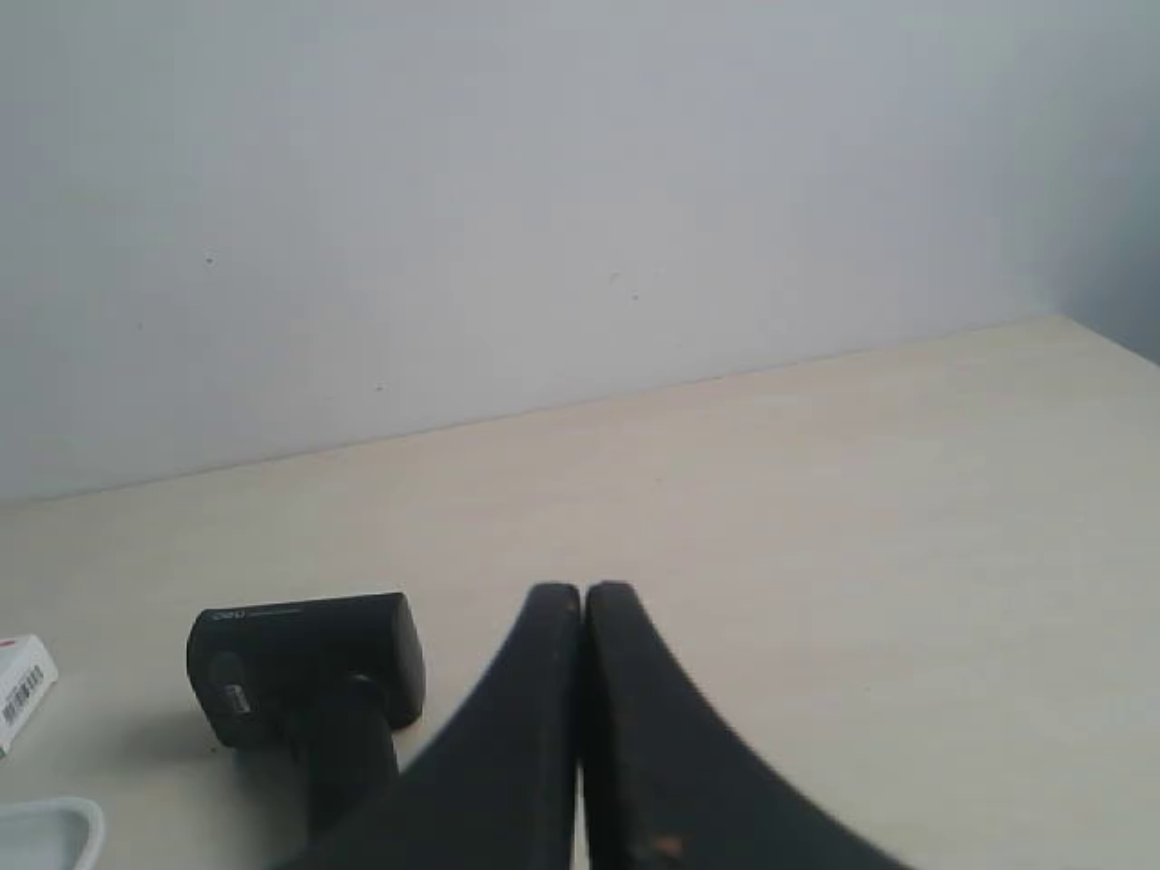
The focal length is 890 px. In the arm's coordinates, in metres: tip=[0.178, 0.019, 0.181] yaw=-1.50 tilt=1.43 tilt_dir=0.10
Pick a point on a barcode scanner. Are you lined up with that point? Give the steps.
Barcode scanner: pixel (310, 680)
Spot straight below the gripper: below the picture
Error right in the picture ≈ -0.151 m
Error up in the picture ≈ 0.196 m
Picture right, in the arm's axes = (cos(yaw), sin(yaw)) = (cos(-1.50), sin(-1.50)) = (0.071, -0.997)
Picture up, in the arm's axes = (-sin(yaw), cos(yaw)) = (0.997, 0.071)
Move = error right × picture right + error up × picture up = -0.151 × (0.071, -0.997) + 0.196 × (0.997, 0.071) = (0.185, 0.164) m
New position = tip + move = (0.178, 0.019) + (0.185, 0.164) = (0.363, 0.183) m
Distance to move = √(0.185² + 0.164²) = 0.247 m
Lined up (within 0.02 m)? 0.247 ≥ 0.02, so no
